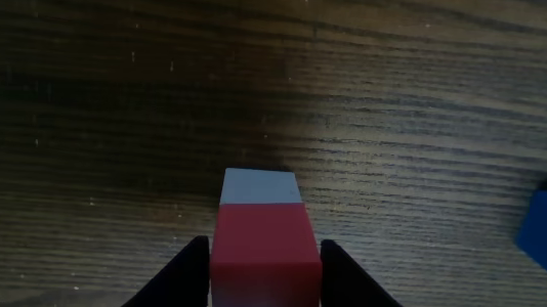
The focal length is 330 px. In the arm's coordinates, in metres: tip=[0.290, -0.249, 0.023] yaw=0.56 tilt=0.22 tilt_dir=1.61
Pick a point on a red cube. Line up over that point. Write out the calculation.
Red cube: pixel (259, 232)
Going straight down, the gripper lands at: (260, 258)
Offset right in the image ≈ -0.001 m
Offset up in the image ≈ 0.011 m
Image right, in the arm's axes = (cos(yaw), sin(yaw)) = (cos(0.56), sin(0.56)) = (0.847, 0.531)
Image up, in the arm's axes = (-sin(yaw), cos(yaw)) = (-0.531, 0.847)
Move = offset right × image right + offset up × image up = -0.001 × (0.847, 0.531) + 0.011 × (-0.531, 0.847) = (-0.007, 0.009) m
New position = tip + move = (0.290, -0.249) + (-0.007, 0.009) = (0.283, -0.240) m
Distance to move = √((-0.007)² + 0.009²) = 0.011 m
Lined up already (within 0.02 m)? 0.011 < 0.02, so yes
